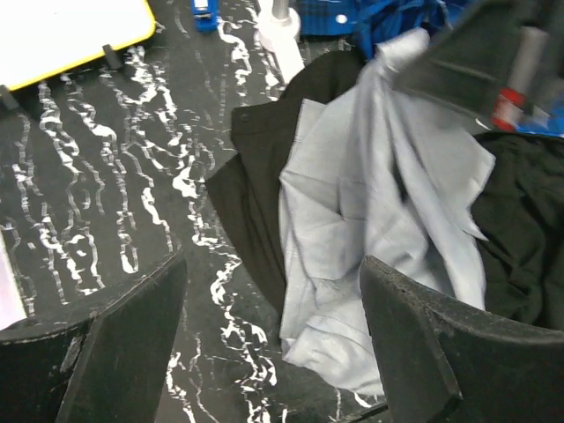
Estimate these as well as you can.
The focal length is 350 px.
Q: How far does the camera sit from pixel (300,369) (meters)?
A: 0.435 meters
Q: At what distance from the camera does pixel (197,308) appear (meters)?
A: 0.446 meters
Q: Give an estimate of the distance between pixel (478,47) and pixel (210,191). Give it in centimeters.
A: 33.7 centimeters
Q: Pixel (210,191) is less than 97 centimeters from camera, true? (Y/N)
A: Y
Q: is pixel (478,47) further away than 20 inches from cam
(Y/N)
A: N
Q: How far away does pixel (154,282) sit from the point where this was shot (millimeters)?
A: 110 millimeters
